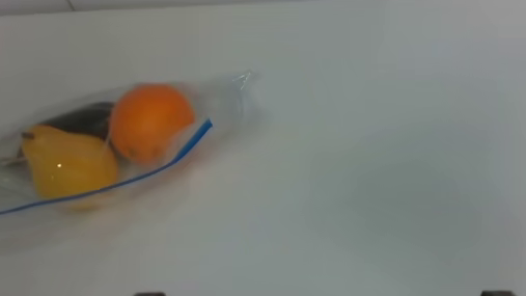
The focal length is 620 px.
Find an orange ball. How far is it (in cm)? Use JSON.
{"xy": [149, 115], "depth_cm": 55.5}
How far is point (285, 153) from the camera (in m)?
0.59
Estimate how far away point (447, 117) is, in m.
0.58
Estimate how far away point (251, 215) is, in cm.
55.2
